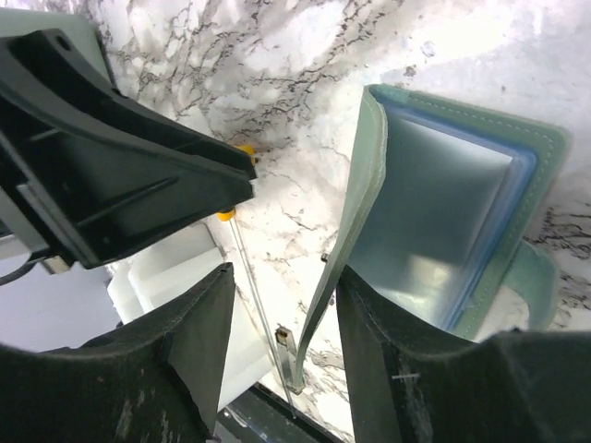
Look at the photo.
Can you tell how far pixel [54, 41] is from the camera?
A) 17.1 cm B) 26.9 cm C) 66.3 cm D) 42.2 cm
A)
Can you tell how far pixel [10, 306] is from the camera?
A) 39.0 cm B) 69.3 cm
B)
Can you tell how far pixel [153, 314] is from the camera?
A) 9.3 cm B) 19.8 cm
A)
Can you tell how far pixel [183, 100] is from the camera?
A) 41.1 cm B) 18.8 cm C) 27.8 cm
C)
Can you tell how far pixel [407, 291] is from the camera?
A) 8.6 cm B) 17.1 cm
B)
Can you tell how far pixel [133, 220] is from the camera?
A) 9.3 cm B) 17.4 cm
B)
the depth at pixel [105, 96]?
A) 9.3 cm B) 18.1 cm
B)
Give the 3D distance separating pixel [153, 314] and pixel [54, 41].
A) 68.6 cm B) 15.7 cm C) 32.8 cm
B)
